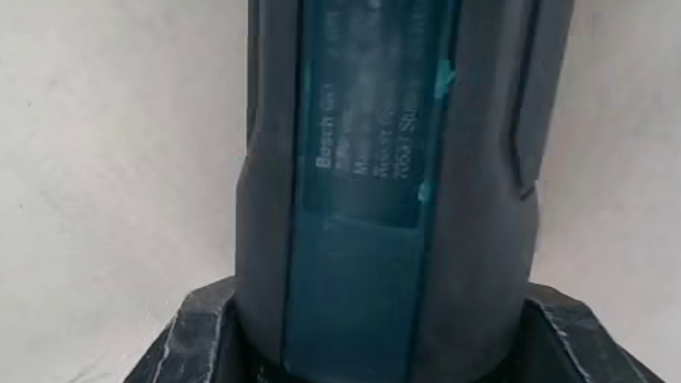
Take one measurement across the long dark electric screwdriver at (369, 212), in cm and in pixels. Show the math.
True span ≈ 3.6 cm
Opposite edges: (237, 207), (536, 220)
Span in pixels = √((536 - 237)² + (220 - 207)²) = 299 px
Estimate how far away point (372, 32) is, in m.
0.057
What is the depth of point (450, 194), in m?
0.061
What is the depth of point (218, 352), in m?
0.072
